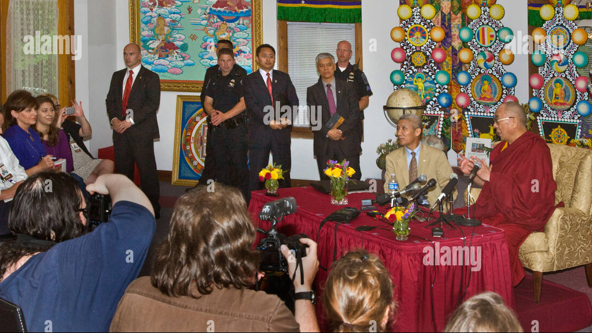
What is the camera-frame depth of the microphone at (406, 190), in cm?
354.1
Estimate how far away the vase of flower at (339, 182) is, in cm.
414.8
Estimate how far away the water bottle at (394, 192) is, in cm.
355.9
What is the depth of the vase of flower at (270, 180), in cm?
450.4
